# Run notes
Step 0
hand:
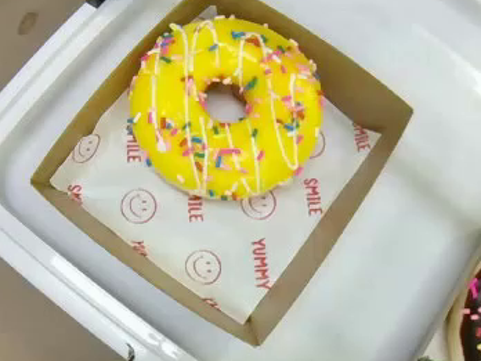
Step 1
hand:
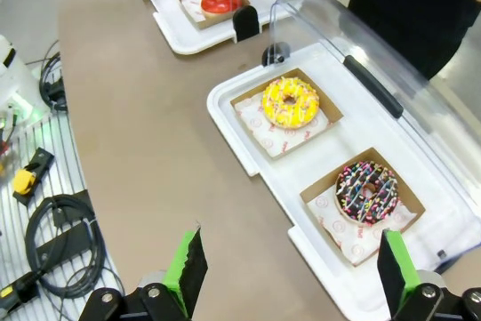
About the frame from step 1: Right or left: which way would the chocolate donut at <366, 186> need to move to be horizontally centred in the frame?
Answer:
left
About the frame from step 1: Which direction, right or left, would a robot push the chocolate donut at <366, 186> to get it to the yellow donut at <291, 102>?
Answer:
left
